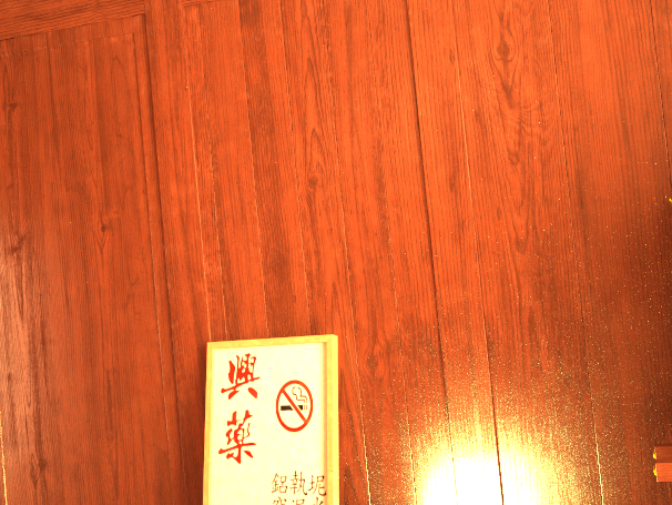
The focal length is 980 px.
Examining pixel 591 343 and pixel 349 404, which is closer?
pixel 591 343

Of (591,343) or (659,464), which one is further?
(591,343)

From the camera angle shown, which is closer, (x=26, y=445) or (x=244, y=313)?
(x=244, y=313)

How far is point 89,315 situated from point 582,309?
1480mm

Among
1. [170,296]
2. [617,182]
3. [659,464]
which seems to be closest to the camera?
[659,464]

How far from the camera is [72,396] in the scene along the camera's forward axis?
3059mm

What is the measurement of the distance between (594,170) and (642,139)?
14cm

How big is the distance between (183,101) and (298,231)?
531mm

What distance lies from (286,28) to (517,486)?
1429 millimetres

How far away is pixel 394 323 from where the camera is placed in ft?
9.00

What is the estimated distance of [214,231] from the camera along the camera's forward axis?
2.90 m

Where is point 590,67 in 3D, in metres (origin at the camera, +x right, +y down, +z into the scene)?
(0.67, -0.49, 2.57)

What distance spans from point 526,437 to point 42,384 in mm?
1497

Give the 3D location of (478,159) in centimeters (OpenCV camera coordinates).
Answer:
(39, -25, 266)

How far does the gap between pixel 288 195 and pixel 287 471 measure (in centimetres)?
77

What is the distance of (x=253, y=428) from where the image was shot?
9.11ft

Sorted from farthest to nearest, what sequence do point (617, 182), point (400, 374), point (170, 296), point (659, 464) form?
point (170, 296)
point (400, 374)
point (617, 182)
point (659, 464)

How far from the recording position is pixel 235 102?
9.42 feet

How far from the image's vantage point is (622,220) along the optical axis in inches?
101

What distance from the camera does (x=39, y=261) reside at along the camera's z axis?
309 cm

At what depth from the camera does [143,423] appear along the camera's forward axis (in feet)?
9.80

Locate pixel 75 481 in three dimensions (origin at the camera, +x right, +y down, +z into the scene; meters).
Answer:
(-0.80, 0.70, 3.06)

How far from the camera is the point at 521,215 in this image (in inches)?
104
